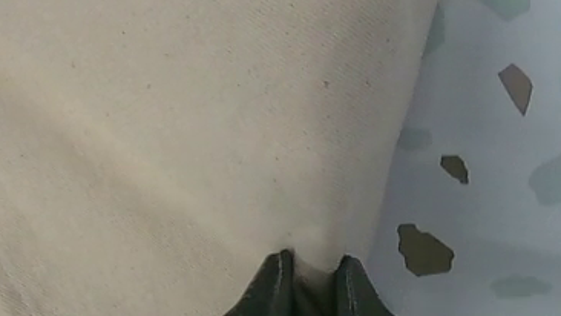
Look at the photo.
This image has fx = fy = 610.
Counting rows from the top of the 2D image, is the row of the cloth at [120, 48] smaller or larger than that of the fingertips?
smaller
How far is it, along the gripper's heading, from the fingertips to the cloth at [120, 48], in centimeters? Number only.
7.2
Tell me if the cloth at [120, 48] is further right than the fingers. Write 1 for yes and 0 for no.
0
